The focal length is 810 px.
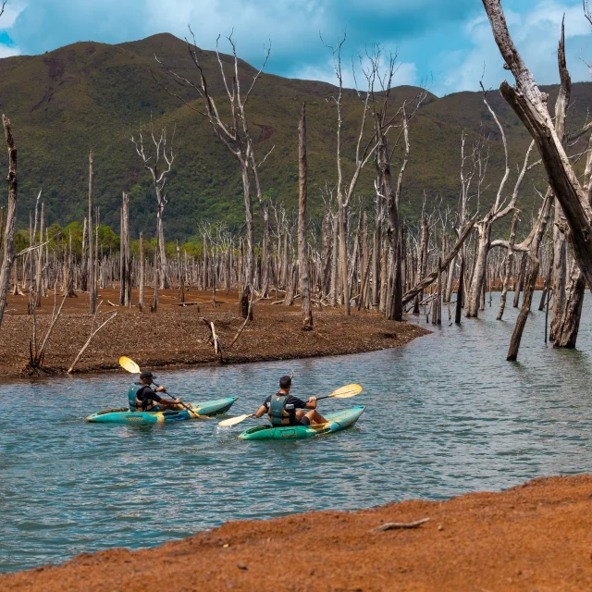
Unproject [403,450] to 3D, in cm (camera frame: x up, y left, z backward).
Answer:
(-271, -188, -1418)

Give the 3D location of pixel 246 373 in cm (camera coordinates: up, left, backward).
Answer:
(-236, 151, -2477)

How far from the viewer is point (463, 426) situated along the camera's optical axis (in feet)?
54.0

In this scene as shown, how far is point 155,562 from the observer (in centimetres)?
709

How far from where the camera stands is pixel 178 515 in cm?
1044

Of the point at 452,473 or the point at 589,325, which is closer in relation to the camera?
the point at 452,473

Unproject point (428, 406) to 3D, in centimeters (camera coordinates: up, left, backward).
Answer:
(-260, -313, -1911)

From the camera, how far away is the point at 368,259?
46.4 metres

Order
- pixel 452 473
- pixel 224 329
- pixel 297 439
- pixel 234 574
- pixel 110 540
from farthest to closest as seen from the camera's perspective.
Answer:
pixel 224 329 > pixel 297 439 > pixel 452 473 > pixel 110 540 > pixel 234 574

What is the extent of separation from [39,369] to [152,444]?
9.24 m

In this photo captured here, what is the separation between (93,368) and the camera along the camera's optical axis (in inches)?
953

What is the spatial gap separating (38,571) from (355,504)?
465cm

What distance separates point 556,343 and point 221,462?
66.5 ft

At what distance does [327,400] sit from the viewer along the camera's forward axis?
789 inches

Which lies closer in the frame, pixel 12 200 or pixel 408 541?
pixel 408 541

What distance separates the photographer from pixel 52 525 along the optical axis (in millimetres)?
10086

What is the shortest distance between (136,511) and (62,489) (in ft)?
5.67

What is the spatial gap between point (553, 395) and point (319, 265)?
36.3m

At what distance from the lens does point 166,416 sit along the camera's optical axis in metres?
17.3

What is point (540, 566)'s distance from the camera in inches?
248

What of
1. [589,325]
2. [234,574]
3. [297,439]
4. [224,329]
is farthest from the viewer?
[589,325]

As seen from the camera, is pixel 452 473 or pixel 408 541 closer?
pixel 408 541

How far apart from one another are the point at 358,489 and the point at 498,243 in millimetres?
31942
